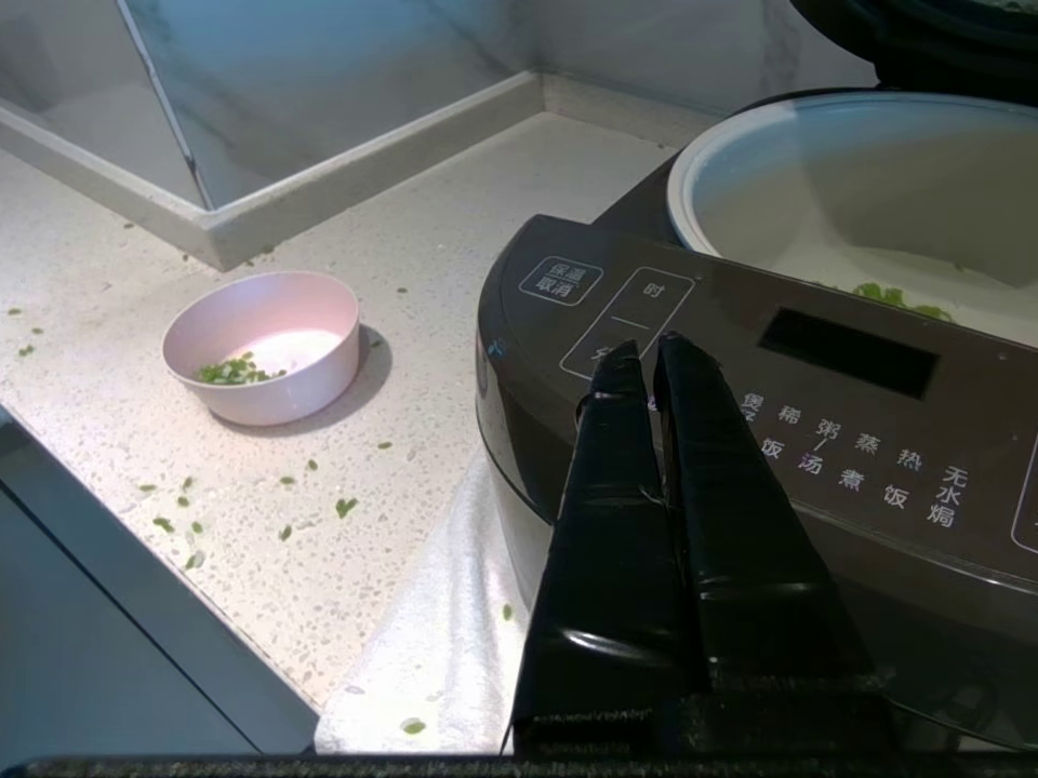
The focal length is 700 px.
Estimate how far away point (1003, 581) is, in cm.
13.3
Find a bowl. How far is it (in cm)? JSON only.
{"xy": [266, 324], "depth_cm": 48.8}
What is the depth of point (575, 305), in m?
0.199
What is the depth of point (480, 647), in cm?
32.1
